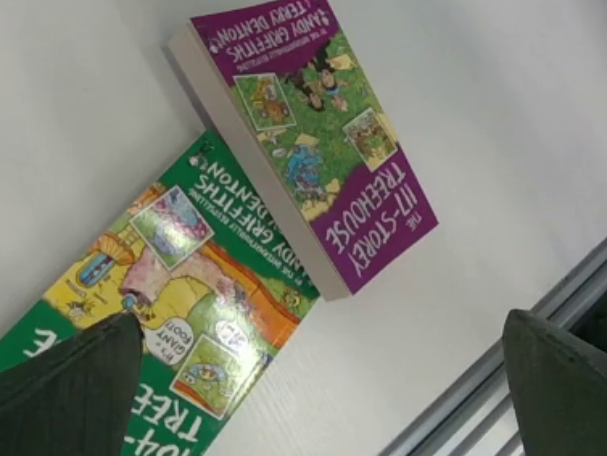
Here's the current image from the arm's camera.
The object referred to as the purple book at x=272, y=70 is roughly 19.5 centimetres long.
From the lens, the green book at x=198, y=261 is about 38.7 centimetres away.
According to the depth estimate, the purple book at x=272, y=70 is 41.7 centimetres from the camera.
